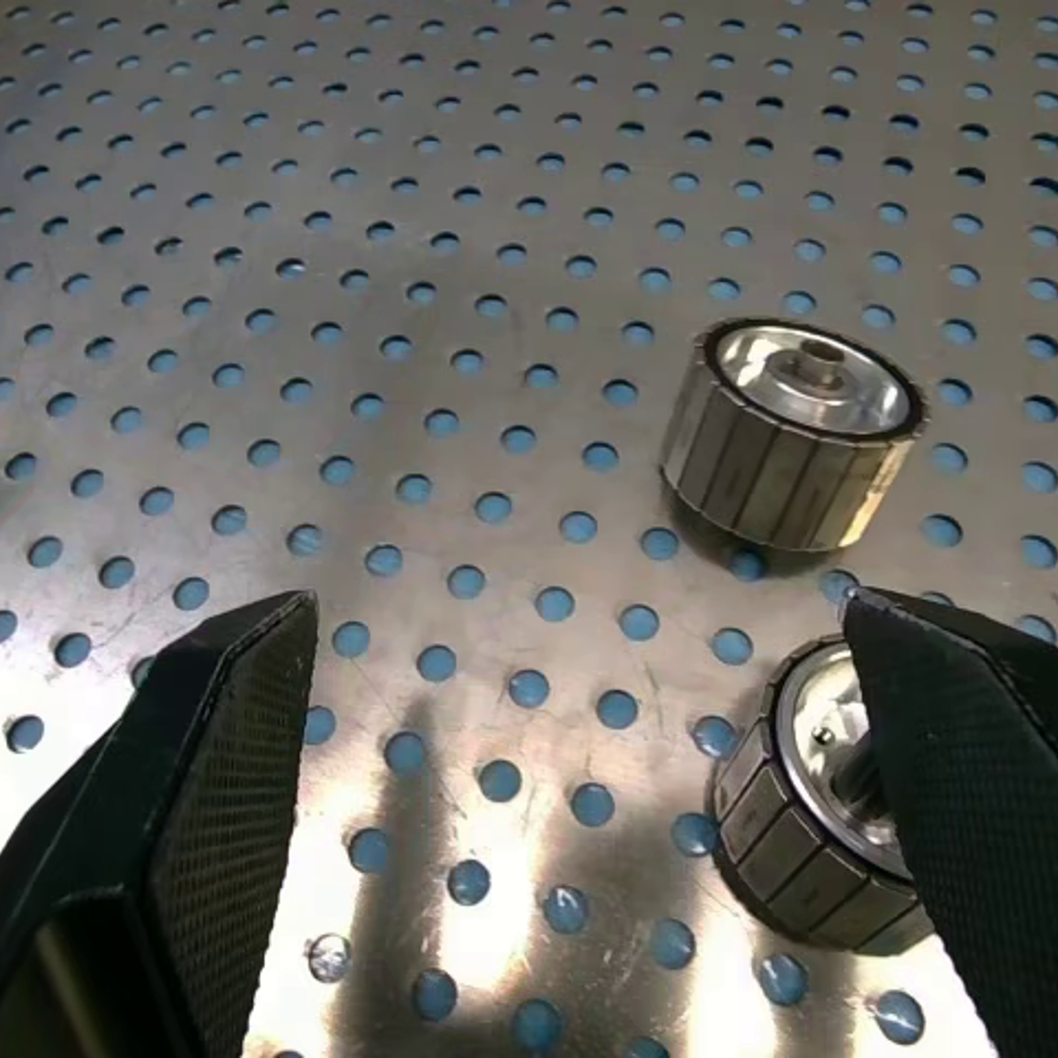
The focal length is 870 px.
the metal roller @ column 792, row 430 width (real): 37 mm
